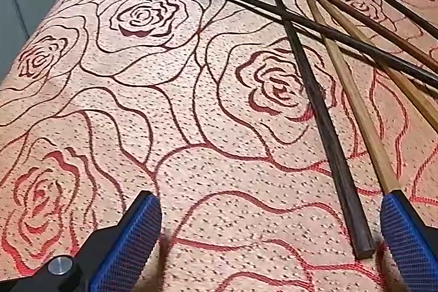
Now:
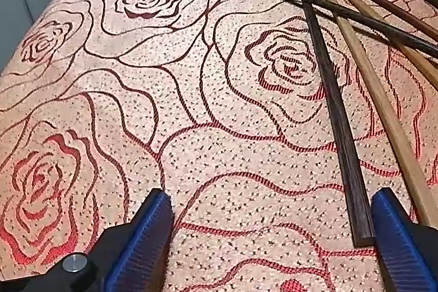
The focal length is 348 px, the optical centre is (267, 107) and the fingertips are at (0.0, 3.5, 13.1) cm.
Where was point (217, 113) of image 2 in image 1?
[208, 133]
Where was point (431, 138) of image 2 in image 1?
[412, 158]
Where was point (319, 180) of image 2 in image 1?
[305, 199]
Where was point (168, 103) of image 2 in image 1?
[162, 123]
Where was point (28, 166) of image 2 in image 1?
[28, 182]
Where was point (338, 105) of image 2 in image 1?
[327, 123]
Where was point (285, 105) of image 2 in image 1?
[273, 126]
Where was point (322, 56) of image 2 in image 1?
[310, 78]
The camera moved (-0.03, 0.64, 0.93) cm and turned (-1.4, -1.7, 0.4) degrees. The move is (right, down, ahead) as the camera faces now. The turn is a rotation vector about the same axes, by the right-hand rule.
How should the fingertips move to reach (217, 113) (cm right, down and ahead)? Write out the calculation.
In image 1: (208, 133)
Lens distortion: small
Corrected for the turn = (208, 133) rotated by (1.4, 1.7, -0.4) degrees = (219, 125)
Disparity in y = 125 - 113 = 12 px
Pixels from centre = 125 - 107 = 18 px
Depth = (focal length · move down - pixels from centre · move ahead) / disparity = (348 · 0.64 - 18 · 0.93) / 12 = (222.72 - 16.74) / 12 = 205.98 / 12 = 17.2 cm
Right of the camera = (x - centre x) · depth / focal length = (217 - 267) · 17.2 / 348 = -2.5 cm
Down from the camera = (y - centre y) · depth / focal length = (113 - 107) · 17.2 / 348 = 0.3 cm
Offset = (right, down, depth) - fingertips = (-2.5, 0.3, 17.2) - (0.0, 3.5, 13.1) = (-2.5, -3.2, 4.1) cm
Between the fingers? no
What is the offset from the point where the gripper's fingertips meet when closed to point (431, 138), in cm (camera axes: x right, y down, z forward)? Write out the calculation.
In image 1: (412, 158)
Lens distortion: too large to triangulate
Depth ≈ 14.8 cm
Right of the camera ≈ 7.6 cm
Down from the camera ≈ 1.4 cm
Offset = (right, down, depth) - fingertips = (7.6, 1.4, 14.8) - (0.0, 3.5, 13.1) = (7.6, -2.1, 1.7) cm
Between the fingers? no
